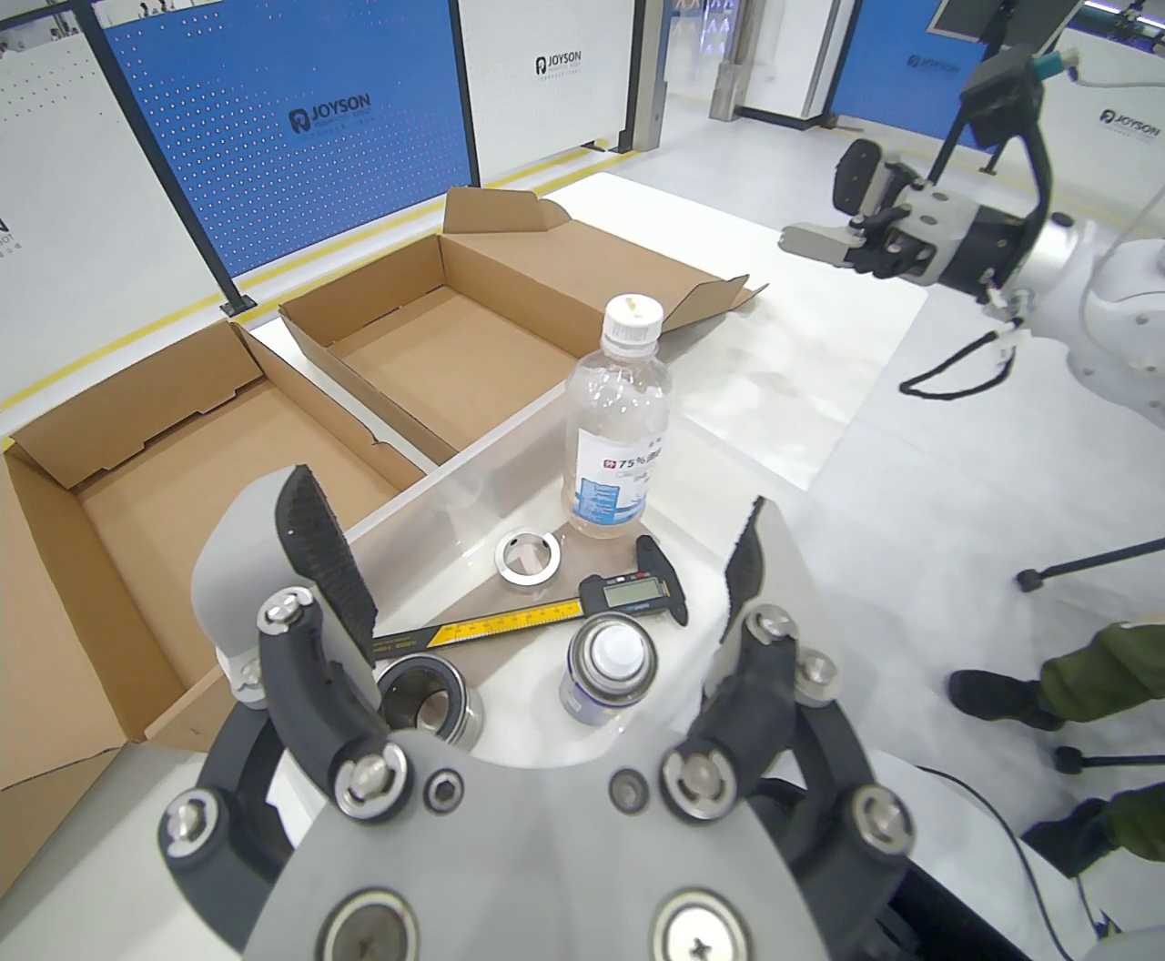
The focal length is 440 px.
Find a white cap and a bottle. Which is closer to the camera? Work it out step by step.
White cap: at (633, 321), depth ≈ 21.5 cm
Bottle: at (616, 391), depth ≈ 24.0 cm
Depths: 21.5 < 24.0
Closer: white cap
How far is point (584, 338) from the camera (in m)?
0.459
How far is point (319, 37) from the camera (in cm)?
164.8
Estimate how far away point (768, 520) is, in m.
0.111
